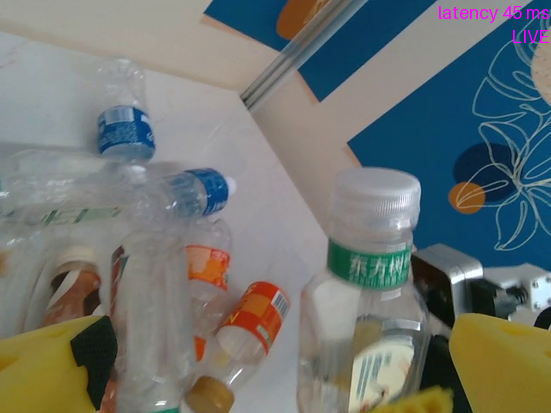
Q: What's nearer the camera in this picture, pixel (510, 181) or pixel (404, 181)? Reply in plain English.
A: Between pixel (510, 181) and pixel (404, 181), the one more in the foreground is pixel (404, 181).
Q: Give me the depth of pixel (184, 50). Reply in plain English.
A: The distance from the camera to pixel (184, 50) is 58.5 centimetres.
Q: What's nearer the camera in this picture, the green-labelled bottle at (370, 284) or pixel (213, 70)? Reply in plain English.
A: In the depth comparison of the green-labelled bottle at (370, 284) and pixel (213, 70), the closer one is the green-labelled bottle at (370, 284).
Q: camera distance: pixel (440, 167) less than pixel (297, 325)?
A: No.
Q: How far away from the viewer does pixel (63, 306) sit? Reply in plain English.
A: The depth of pixel (63, 306) is 25.3 centimetres.
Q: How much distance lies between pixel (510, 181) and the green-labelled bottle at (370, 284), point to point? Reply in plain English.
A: The actual distance between pixel (510, 181) and the green-labelled bottle at (370, 284) is close to 58.9 centimetres.
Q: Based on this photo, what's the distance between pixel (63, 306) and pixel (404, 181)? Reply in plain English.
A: As the crow flies, pixel (63, 306) to pixel (404, 181) is 25.5 centimetres.
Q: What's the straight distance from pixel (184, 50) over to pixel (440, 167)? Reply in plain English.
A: The Euclidean distance from pixel (184, 50) to pixel (440, 167) measures 52.1 centimetres.
